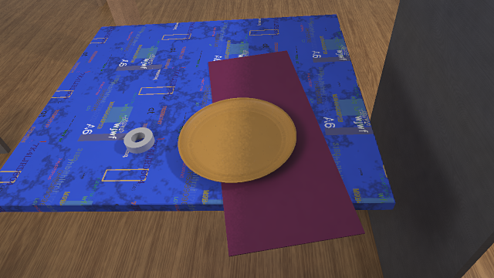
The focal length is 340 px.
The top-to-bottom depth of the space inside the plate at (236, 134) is 1.5 cm.
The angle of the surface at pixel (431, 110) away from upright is 0°.
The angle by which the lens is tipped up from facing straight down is 45°.
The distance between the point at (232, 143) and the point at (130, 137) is 23.6 cm.
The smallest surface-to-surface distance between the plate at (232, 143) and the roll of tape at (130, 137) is 6.4 cm.
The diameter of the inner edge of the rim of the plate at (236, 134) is 25.5 cm.
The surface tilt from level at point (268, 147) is 0°.
